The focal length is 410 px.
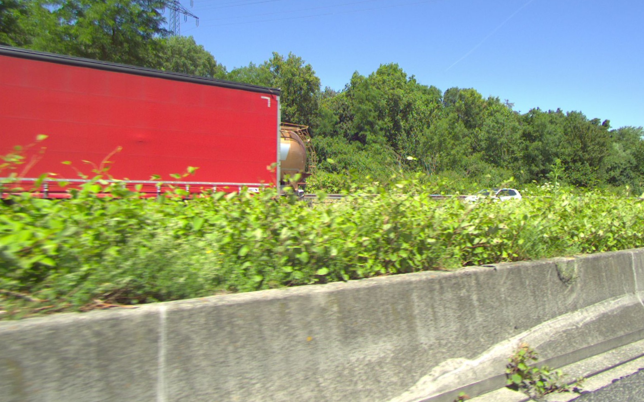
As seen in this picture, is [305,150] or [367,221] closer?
[367,221]

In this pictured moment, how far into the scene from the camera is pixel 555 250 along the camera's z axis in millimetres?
4198

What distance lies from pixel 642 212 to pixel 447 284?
13.8 ft

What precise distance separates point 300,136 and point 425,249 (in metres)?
9.22

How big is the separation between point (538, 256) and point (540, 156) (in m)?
49.7

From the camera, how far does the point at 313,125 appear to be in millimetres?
12466

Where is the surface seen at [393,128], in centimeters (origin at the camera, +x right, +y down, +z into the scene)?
(1211, -1181, 6927)

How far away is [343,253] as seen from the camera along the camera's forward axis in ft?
9.54

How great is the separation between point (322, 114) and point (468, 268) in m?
9.83

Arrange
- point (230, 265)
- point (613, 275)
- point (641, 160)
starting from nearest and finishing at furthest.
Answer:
point (230, 265) < point (613, 275) < point (641, 160)

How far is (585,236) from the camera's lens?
14.9ft

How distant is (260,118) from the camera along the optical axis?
457 inches

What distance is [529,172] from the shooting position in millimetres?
47967

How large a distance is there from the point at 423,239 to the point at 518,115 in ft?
185

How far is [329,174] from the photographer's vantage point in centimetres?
368

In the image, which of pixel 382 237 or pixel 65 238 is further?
pixel 382 237

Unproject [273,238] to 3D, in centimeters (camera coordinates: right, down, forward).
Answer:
(-32, 24, 276)

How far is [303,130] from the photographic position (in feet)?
40.4

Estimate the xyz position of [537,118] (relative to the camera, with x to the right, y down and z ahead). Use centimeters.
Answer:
(2503, -921, 4742)

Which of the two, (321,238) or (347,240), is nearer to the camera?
(321,238)

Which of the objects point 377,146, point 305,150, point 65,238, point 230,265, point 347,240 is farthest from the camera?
point 377,146

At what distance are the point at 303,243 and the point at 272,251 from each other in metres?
0.69

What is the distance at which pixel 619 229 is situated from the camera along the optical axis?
490 centimetres
